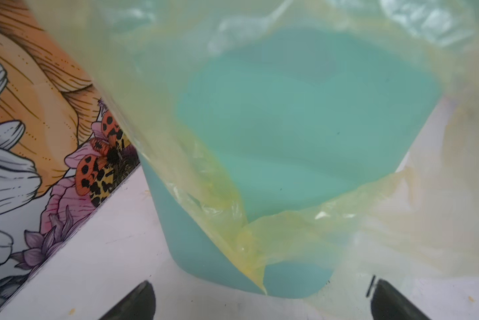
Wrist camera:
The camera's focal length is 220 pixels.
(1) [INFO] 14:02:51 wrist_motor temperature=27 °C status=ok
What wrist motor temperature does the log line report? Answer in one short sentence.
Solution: The wrist motor temperature is 27 °C.
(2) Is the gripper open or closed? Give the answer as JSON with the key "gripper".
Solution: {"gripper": "open"}
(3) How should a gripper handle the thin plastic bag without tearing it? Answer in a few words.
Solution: Pinch it gently, pull slowly
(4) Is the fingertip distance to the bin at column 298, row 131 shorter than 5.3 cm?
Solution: No.
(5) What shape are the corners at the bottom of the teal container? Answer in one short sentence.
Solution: The bottom corners are rounded.
